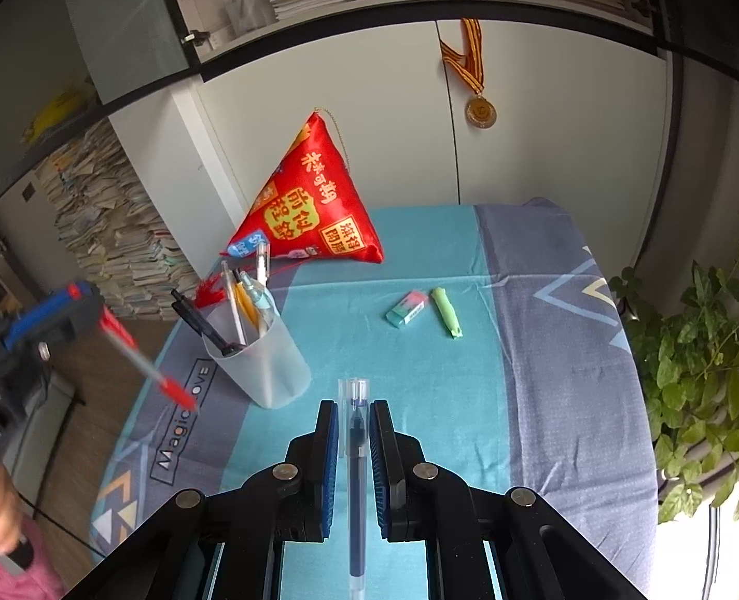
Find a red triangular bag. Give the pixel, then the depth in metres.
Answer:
(311, 206), 0.364 metres

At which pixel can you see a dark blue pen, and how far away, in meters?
(357, 485), 0.104 meters

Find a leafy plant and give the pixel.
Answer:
(702, 366)

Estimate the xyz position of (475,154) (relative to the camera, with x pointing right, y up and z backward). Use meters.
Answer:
(0.222, 0.306, -0.593)

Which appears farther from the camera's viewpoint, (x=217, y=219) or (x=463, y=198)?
(x=217, y=219)

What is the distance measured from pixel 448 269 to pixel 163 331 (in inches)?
52.91

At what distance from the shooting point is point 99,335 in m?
1.346

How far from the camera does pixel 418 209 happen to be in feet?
1.604

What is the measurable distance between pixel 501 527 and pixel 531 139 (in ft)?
2.253

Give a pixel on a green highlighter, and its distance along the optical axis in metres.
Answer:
(447, 319), 0.317 metres

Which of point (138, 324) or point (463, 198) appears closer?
point (463, 198)

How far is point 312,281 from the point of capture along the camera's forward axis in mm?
409

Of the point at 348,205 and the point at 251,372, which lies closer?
the point at 251,372

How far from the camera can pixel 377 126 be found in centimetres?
58.5

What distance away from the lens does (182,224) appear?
2.455 feet

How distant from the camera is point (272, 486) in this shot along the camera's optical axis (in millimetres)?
67

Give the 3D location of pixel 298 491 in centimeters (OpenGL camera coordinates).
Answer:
(-1.8, -4.9, -7.0)

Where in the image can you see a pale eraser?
(405, 308)

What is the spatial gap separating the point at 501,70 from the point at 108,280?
1677 millimetres

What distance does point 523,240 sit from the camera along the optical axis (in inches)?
15.41

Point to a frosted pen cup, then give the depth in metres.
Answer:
(264, 357), 0.241 metres

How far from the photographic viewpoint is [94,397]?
1038mm

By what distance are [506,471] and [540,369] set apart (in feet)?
0.339
